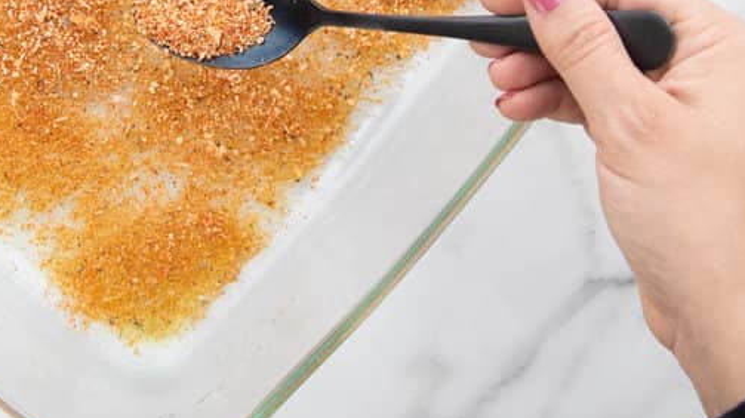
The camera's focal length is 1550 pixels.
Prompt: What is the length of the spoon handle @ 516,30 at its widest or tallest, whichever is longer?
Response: about 10.4 centimetres

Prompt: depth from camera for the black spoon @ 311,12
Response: about 50.3 centimetres

